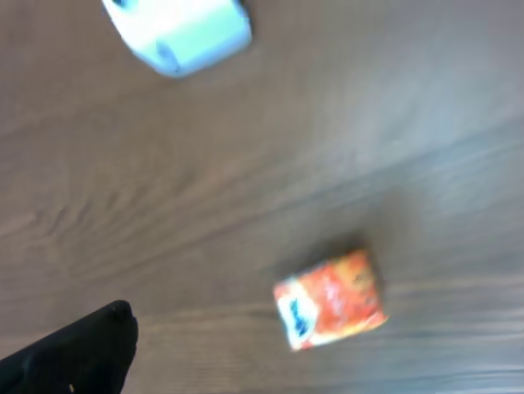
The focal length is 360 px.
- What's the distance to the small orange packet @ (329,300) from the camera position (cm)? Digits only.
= 26.2
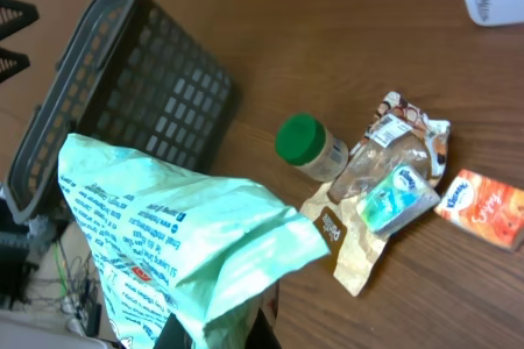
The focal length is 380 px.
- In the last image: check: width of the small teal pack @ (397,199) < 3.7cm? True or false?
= false
